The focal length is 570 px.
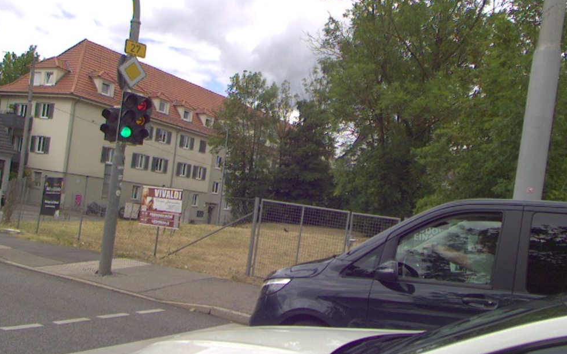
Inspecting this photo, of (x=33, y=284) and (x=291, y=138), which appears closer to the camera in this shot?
(x=33, y=284)

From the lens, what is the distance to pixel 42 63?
50496 mm

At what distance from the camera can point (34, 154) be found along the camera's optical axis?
48769mm

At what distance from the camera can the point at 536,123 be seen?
8662 mm

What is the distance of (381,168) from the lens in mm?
26640

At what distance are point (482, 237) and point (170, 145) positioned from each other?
55.5 m

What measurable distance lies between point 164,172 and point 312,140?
18.7m

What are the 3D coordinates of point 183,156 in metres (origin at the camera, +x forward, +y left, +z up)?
(60.53, 10.71, 2.09)

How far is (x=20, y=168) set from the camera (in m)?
43.0

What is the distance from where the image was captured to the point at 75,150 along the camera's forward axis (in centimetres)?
4781

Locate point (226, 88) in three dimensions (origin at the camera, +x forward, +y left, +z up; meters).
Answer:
(42.62, 4.28, 6.31)

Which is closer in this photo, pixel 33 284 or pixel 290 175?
pixel 33 284

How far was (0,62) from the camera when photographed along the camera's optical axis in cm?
5750

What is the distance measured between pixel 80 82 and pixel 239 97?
1593 cm

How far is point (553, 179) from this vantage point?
390 inches

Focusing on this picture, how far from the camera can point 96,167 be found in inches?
1969

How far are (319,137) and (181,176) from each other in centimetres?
2102

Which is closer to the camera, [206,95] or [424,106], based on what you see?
[424,106]

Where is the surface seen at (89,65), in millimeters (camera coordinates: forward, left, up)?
(51941, 17703, 9799)

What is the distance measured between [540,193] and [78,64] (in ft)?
158

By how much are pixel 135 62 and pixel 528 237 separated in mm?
7996

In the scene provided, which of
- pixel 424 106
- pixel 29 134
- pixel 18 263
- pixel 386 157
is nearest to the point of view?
pixel 18 263

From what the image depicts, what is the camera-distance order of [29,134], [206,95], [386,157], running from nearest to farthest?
[386,157]
[29,134]
[206,95]
